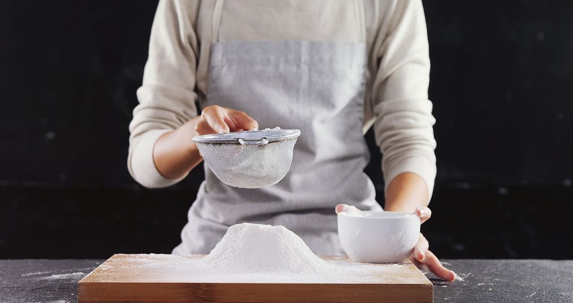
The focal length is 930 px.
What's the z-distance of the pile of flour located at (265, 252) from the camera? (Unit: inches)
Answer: 48.6
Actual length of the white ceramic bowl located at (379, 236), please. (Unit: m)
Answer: 0.112
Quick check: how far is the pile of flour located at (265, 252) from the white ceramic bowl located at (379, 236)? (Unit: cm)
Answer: 16.5
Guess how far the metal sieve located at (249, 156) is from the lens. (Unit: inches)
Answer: 50.2
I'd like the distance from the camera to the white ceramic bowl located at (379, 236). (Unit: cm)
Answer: 128.7
